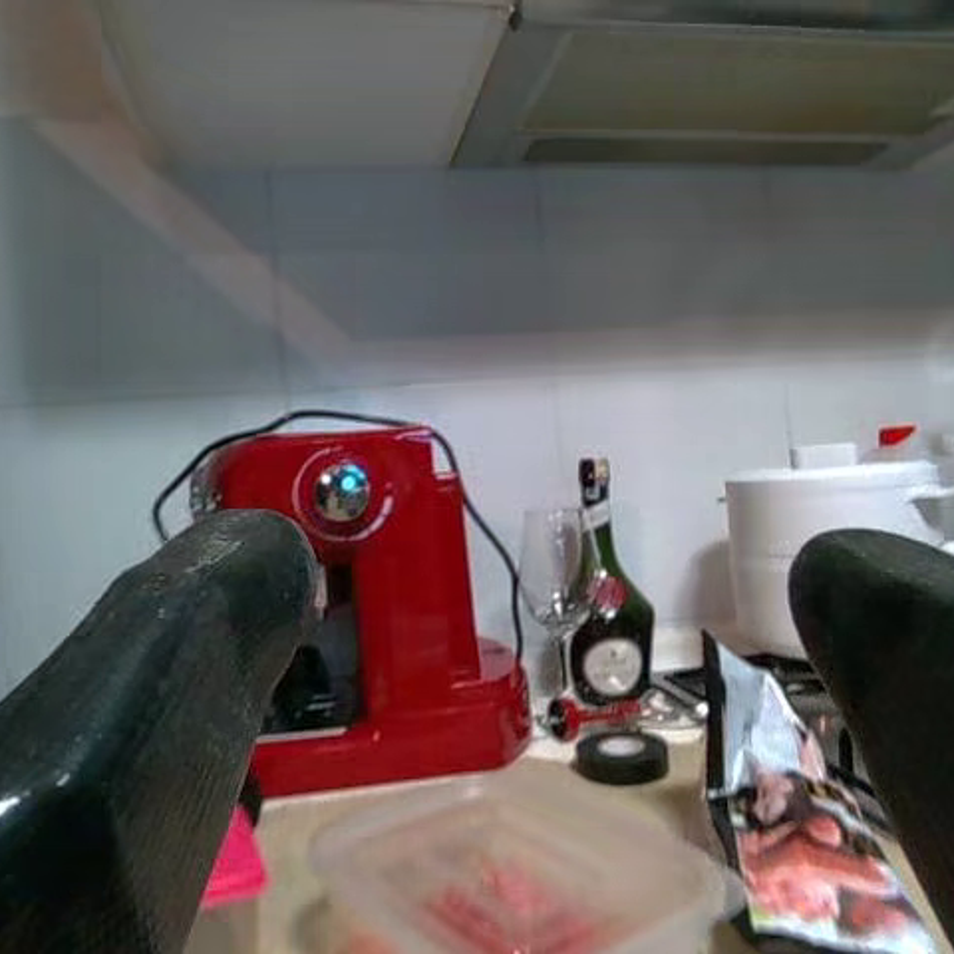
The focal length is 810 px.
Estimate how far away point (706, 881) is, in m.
0.346
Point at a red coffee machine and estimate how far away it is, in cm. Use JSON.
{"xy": [396, 694], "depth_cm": 64.0}
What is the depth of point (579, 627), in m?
0.765
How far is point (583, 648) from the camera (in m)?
0.767
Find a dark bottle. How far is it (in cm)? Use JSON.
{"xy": [609, 650], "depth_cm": 76.6}
